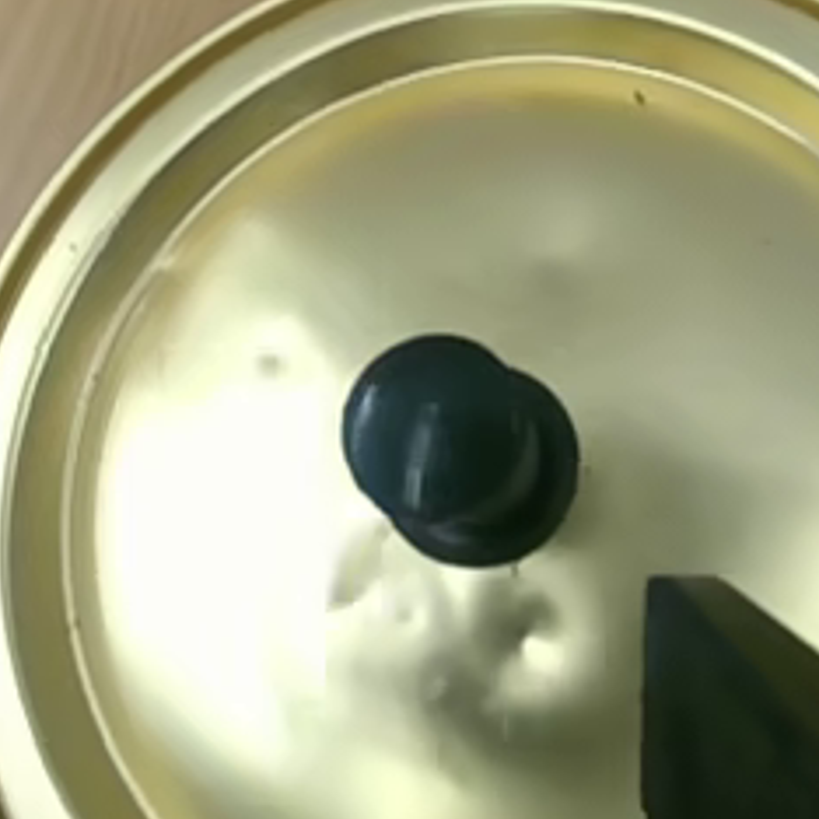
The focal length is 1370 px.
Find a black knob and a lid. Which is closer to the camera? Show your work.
Black knob: pixel (460, 446), depth ≈ 16.1 cm
Lid: pixel (663, 365), depth ≈ 18.6 cm
Comparison: 16.1 < 18.6
Closer to the camera: black knob
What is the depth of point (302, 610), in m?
0.186
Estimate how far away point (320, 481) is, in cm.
19.0
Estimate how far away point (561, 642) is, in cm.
17.5
